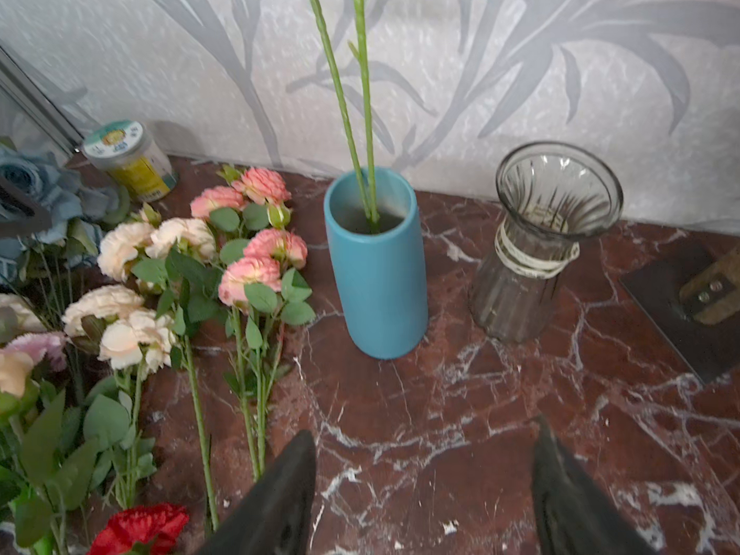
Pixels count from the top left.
Would the left arm have the shorter reach to the jar at pixel (557, 186), if arms stood at the photo's left and right edges?
Answer: no
Between the red carnation at pixel (145, 525) and the blue vase at pixel (378, 265), which has the larger pixel column number, counting from the image's left edge: the red carnation at pixel (145, 525) or the blue vase at pixel (378, 265)?
Answer: the blue vase
A person faces the camera. To push the red carnation at pixel (145, 525) toward the jar at pixel (557, 186), which way should they slide it, their right or left?
Answer: left
